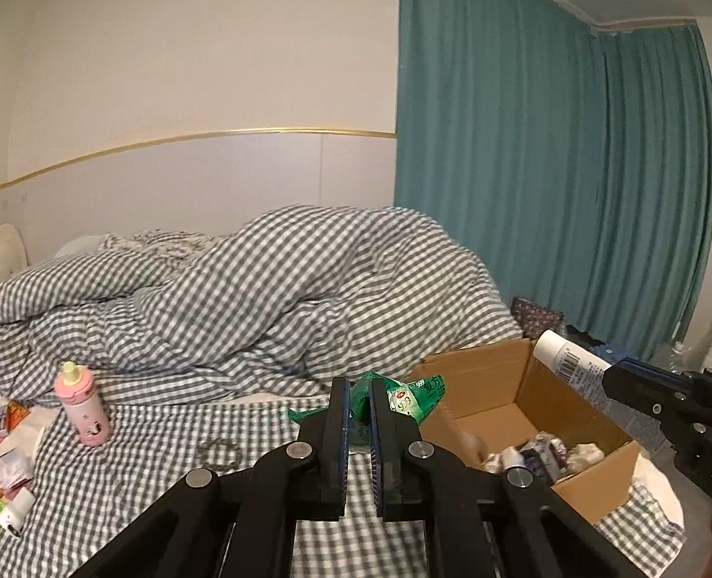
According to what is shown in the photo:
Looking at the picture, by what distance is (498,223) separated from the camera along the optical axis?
1705 mm

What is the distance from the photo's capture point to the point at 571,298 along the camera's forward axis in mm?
2005

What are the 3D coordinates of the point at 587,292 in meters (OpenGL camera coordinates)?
(1.735, -0.003, -1.978)

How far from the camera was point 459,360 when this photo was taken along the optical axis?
19.12 inches

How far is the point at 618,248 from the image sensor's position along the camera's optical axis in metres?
1.678

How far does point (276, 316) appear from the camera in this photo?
0.551 meters

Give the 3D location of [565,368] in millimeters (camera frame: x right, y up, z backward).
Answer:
(121, -44, -155)

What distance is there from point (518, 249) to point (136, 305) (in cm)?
194.3

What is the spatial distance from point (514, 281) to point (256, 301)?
1.803 m

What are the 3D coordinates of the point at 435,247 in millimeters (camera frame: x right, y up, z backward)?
(175, 93, -699)

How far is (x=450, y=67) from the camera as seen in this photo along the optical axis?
1294 millimetres

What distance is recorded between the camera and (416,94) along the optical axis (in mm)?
1314

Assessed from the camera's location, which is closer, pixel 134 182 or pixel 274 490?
pixel 274 490

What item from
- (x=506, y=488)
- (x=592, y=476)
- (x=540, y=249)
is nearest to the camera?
(x=506, y=488)

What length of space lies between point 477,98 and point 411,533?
1776mm

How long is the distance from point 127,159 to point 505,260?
82.04 inches

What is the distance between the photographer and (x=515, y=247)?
1796 mm

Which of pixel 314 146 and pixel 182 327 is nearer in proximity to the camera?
pixel 182 327

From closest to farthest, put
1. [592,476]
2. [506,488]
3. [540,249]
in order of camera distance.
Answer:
[506,488] < [592,476] < [540,249]

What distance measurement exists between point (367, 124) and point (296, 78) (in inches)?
14.74

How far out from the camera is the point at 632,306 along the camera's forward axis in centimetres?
159.7

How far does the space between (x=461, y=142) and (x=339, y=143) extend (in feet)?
2.086

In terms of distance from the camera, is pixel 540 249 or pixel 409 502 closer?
pixel 409 502
